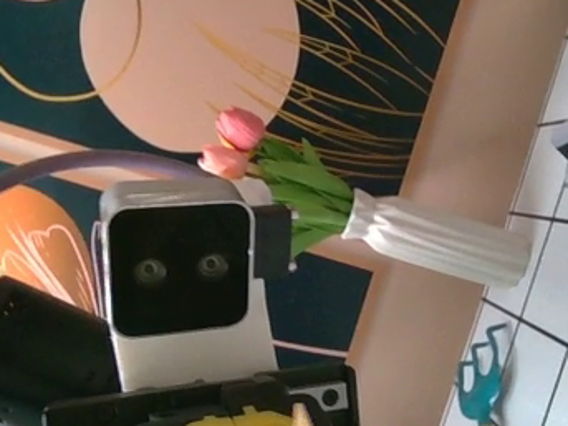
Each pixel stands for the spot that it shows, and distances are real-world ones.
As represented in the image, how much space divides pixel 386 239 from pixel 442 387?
26.6cm

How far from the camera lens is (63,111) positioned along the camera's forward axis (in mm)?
761

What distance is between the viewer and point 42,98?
29.87 inches

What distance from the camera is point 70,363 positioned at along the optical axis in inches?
10.20

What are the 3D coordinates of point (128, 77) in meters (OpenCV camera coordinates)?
(-0.177, -0.154, 0.762)

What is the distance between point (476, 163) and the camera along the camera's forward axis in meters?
0.779

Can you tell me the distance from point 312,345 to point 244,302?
0.599 m

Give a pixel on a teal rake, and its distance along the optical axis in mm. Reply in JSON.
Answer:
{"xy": [486, 398], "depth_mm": 595}

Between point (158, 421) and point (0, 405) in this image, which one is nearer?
point (158, 421)

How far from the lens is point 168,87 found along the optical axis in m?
0.764

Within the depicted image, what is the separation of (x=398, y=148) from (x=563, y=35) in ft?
0.798

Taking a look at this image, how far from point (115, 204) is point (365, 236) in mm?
466

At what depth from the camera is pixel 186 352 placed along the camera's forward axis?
201mm

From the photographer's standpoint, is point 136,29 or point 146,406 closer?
point 146,406

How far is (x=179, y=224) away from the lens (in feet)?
0.616

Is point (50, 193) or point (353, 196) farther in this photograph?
point (50, 193)

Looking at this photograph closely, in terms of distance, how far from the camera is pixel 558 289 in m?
0.556

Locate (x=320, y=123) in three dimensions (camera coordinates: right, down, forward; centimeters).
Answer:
(4.3, -10.4, 77.3)
